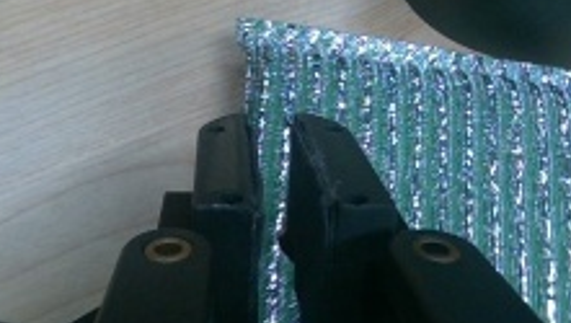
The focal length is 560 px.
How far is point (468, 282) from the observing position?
69 mm

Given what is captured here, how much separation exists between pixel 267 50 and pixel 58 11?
0.061 meters

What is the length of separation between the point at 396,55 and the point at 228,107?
4.4 cm

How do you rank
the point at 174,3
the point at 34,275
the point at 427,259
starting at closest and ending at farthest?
the point at 427,259 → the point at 34,275 → the point at 174,3

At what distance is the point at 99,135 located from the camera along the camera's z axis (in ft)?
0.451

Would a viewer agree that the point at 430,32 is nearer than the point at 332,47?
No

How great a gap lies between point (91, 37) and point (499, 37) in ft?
0.362

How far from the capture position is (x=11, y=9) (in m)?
0.143

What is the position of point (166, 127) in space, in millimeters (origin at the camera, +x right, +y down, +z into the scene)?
(-31, -9, 141)

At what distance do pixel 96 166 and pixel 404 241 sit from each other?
0.283 feet

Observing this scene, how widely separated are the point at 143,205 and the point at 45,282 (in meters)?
0.029

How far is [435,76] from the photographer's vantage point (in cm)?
13.6

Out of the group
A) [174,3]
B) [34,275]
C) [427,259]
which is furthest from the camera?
[174,3]

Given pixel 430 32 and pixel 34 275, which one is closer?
pixel 34 275

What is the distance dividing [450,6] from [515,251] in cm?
7.0

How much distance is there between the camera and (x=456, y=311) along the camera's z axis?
0.210 ft

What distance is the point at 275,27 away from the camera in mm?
132

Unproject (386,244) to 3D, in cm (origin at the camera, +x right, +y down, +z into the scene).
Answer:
(1.3, 1.1, 7.8)

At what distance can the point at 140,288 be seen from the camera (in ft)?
0.208

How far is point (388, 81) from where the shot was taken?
13.4 centimetres

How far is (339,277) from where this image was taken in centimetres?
7.9

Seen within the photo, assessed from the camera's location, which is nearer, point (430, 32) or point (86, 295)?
point (86, 295)

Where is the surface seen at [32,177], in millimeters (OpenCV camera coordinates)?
(-62, 4, 131)
